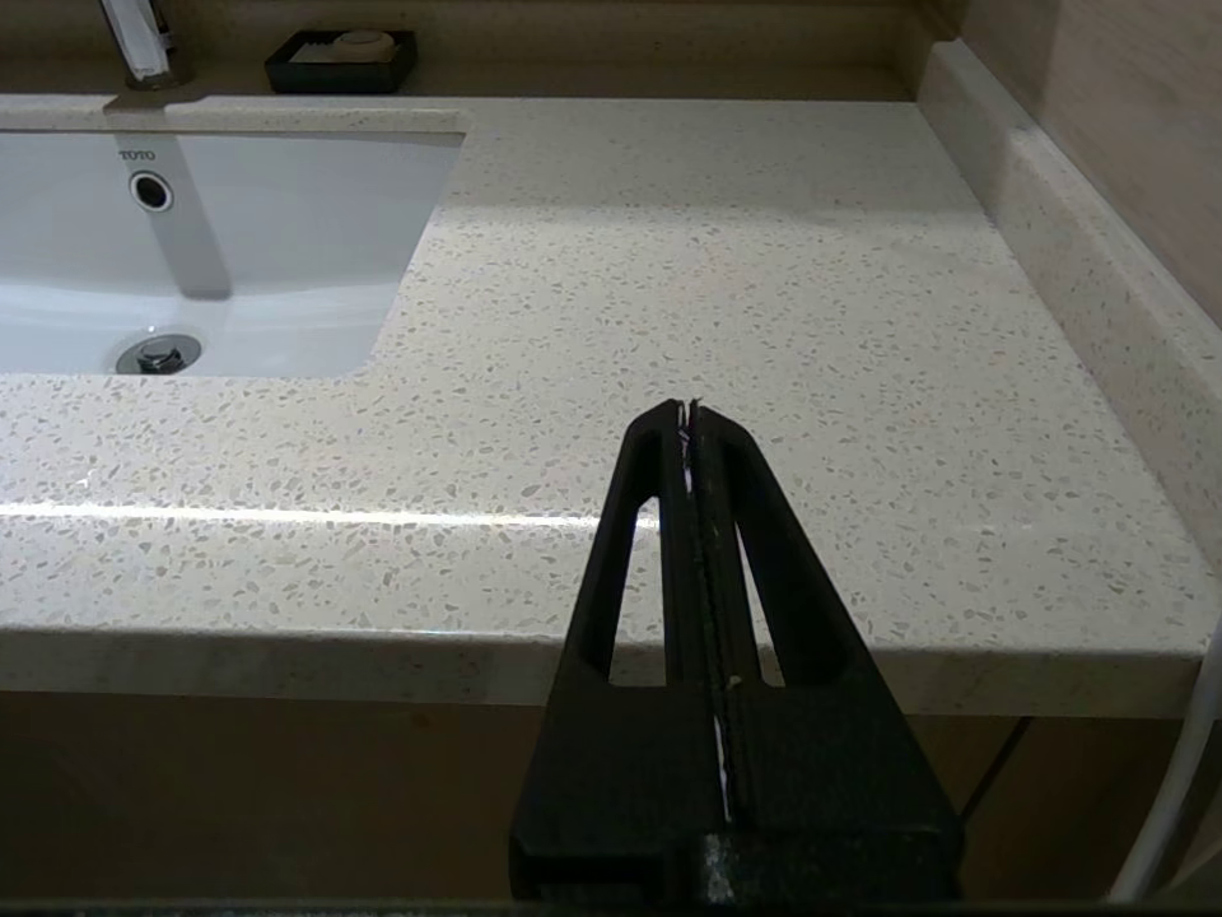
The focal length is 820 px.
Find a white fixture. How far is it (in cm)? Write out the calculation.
Position in the image: (19, 250)
Edge pixels: (134, 133), (134, 345)
Span in pixels = 345 - 133 = 212 px
Real span ≈ 15.0 cm
Depth = focal length × real span / span in pixels = 820 × 15.0 / 212 = 58.0 cm
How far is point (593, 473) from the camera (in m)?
0.28
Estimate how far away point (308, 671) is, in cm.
24.5
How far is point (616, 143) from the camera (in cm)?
49.1
